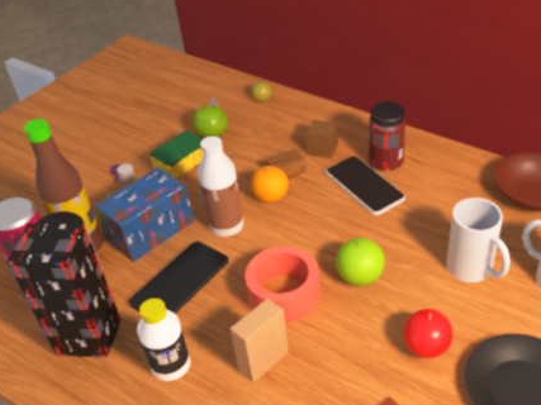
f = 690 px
Query: Where along the depth axis is the surface at (418,86), counting from the camera? No need to be exact. Write numbers in words.
Result: one thousand four hundred thirty-three millimetres
Query: Where along the depth axis is the jar at (387,136), counting from the camera? No need to be exact. Write numbers in words.
Result: one thousand one hundred thirty millimetres
Query: Where along the depth axis is the bottle at (219,189), counting from the camera? No need to be exact. Write numbers in words.
Result: one thousand thirty-nine millimetres
Query: Where along the depth axis is the bowl at (537,181), counting from the camera? No need to be exact. Write numbers in words.
Result: one thousand one hundred twenty-nine millimetres
Query: Where along the depth axis is the surface at (85,213), counting from the camera? No need to be exact. Write numbers in words.
Result: one thousand fifty-eight millimetres
Query: Where along the depth axis is the surface at (342,272), counting from the camera? No need to be exact. Write numbers in words.
Result: nine hundred seventy-eight millimetres
Query: How far does the surface at (203,134) lie from the point of view of this shot? No need to be exact. Write numbers in words.
Result: one thousand two hundred seventy-six millimetres
Query: What distance separates the surface at (223,219) from the camera? No need to be exact. Write numbers in words.
Result: one thousand eighty-one millimetres
